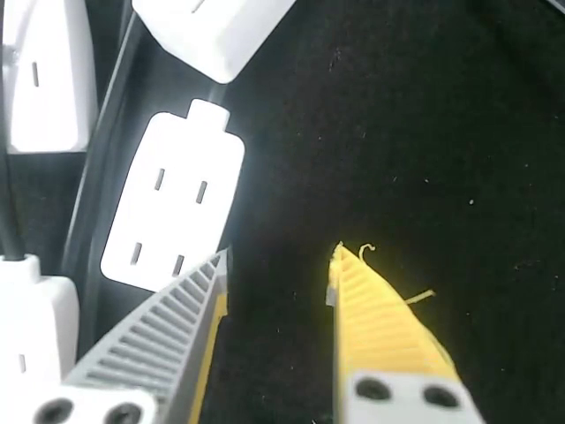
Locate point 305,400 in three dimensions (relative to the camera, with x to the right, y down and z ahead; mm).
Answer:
(11, 67, 139)

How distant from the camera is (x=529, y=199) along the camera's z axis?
5.48 inches

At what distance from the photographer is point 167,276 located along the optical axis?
0.111 m

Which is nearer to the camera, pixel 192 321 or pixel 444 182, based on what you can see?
pixel 192 321

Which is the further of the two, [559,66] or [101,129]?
[559,66]

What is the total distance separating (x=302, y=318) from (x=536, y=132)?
0.102 meters

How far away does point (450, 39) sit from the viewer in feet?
0.442

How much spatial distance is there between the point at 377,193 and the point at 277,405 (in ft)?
0.262

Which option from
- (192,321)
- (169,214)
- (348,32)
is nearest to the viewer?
(192,321)

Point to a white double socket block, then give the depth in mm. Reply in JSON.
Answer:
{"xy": [172, 216], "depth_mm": 109}

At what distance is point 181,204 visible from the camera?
10.9 centimetres

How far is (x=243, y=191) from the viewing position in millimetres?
132

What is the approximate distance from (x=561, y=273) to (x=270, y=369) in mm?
107

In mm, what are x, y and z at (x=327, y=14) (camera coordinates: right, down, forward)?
(18, -63, 132)

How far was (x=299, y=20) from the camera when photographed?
13.0 cm

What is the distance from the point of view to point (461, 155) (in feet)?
0.449

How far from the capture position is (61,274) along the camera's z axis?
0.392 ft

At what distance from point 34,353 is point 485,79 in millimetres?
160
